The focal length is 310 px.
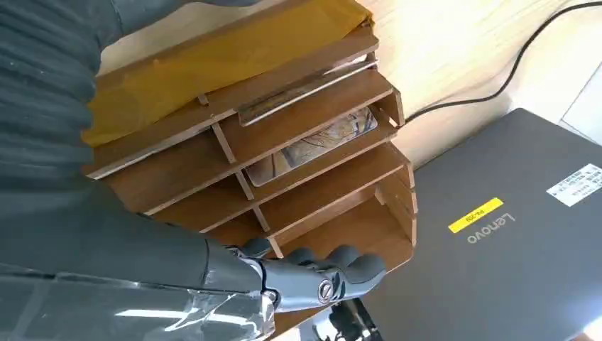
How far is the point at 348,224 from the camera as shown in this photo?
278mm

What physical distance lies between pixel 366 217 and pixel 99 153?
213mm

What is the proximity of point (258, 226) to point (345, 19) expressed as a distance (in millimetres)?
140

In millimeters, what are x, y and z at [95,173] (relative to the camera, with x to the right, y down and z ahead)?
(-95, 0, 140)

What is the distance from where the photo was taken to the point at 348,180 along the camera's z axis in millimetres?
212

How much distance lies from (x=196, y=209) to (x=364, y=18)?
15.0 cm

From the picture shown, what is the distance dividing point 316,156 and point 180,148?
0.08 metres

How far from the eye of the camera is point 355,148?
194mm

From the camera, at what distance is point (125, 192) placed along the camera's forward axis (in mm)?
161

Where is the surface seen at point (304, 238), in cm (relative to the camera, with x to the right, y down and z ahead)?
(0.3, 5.9, 27.4)

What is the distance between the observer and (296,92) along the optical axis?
16.8 cm

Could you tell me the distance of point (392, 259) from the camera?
0.840ft

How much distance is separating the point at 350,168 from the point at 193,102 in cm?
11.3

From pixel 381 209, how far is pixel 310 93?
0.503ft

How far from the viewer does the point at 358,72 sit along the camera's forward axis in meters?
0.19

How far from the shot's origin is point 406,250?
0.26 meters

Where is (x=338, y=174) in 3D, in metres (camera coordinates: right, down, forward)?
(0.026, 0.001, 0.215)

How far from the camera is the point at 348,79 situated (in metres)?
0.19
